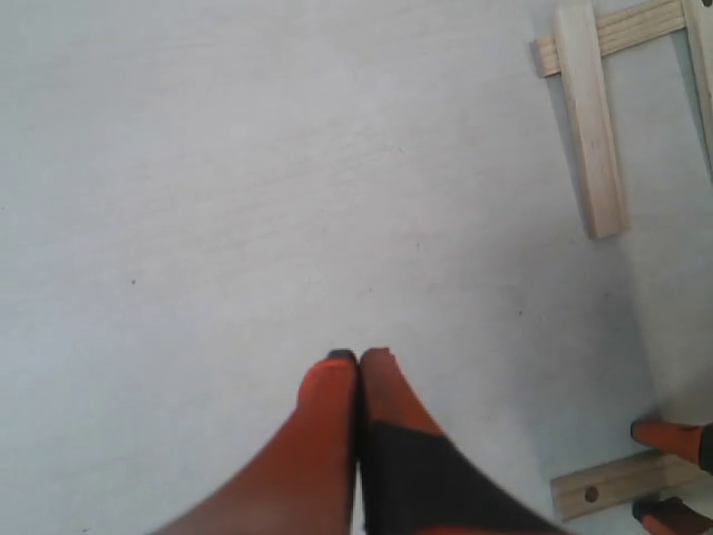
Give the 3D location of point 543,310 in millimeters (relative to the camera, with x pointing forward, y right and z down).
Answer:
(266, 91, 33)

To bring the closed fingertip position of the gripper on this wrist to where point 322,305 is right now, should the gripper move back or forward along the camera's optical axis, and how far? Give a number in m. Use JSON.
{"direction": "forward", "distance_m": 0.124}

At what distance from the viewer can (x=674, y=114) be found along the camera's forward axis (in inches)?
11.03

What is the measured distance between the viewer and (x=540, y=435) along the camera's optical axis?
266 mm

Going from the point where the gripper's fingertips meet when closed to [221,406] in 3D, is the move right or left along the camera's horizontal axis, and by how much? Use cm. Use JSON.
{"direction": "left", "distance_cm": 5.8}

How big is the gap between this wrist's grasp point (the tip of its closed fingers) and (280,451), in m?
0.044

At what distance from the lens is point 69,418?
0.222 metres

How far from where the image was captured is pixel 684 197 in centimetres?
28.2

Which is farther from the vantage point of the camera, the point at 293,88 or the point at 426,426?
the point at 293,88

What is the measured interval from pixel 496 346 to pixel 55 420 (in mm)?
192

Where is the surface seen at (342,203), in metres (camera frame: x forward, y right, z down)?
(0.245, -0.005, -0.018)

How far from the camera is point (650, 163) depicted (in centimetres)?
27.8

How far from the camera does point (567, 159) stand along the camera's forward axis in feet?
0.882

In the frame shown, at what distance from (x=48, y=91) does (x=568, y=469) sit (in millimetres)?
286

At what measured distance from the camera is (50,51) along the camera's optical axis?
0.220m

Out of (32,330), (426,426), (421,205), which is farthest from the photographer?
(421,205)

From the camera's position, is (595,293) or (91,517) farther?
(595,293)

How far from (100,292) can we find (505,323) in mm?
179

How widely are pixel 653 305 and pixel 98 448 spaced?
26.4cm

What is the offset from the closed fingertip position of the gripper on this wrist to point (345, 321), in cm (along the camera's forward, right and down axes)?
(12.6, -0.6, 0.3)

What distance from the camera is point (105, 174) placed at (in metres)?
0.224

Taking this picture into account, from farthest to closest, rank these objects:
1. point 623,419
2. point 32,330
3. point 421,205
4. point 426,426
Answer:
1. point 623,419
2. point 421,205
3. point 32,330
4. point 426,426

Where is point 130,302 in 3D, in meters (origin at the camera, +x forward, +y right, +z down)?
(0.226, -0.092, 0.025)

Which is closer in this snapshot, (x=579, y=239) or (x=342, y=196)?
(x=342, y=196)

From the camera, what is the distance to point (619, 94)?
0.274 m

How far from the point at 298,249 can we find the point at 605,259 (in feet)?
0.500
